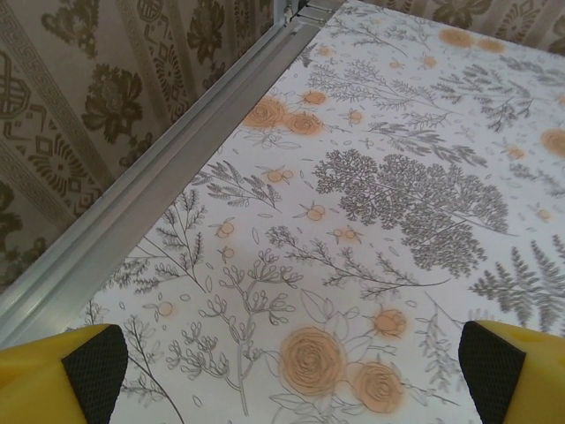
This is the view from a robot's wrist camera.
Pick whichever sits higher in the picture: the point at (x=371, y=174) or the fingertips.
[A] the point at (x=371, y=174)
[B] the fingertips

[A]

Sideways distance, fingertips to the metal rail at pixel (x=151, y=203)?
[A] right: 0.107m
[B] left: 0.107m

[B]

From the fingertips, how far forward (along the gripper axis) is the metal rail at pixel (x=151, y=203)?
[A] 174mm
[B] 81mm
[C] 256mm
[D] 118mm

[A]

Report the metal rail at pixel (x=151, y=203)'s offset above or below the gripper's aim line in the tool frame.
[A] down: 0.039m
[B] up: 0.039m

[A]

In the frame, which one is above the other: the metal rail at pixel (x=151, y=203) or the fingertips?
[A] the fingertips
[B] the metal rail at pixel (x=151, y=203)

[B]

